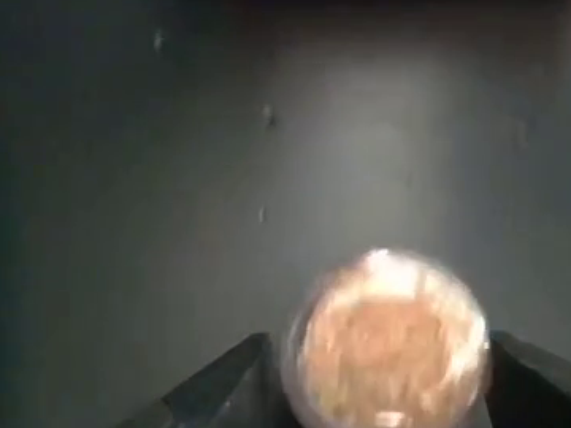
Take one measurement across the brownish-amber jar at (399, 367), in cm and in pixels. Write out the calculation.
True span ≈ 3.7 cm
Edge pixels: (306, 311), (471, 410)
Span in pixels = √((471 − 306)² + (410 − 311)²) = 192 px
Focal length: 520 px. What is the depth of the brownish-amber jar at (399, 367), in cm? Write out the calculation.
Depth = focal length × true span / span in pixels = 520 × 3.7 / 192 = 10.0 cm
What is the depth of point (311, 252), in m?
0.151
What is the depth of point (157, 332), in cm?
14.6
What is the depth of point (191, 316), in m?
0.147
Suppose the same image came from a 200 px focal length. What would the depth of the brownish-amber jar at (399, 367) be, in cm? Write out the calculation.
Depth = focal length × true span / span in pixels = 200 × 3.7 / 192 = 3.9 cm
